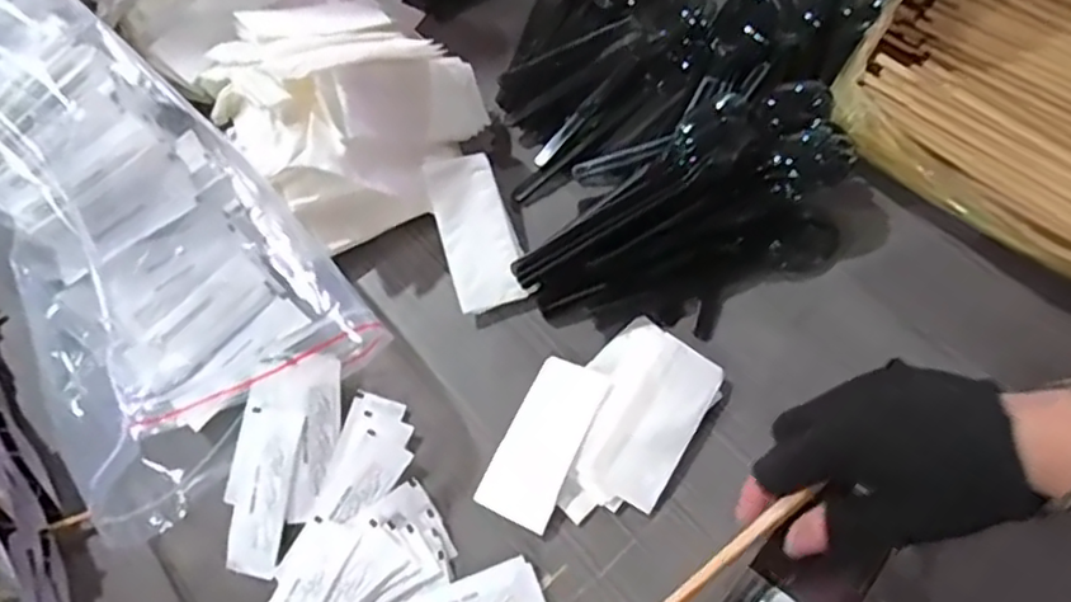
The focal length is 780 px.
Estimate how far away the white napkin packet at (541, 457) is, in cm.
45.3
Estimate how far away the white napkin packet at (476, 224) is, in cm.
49.5
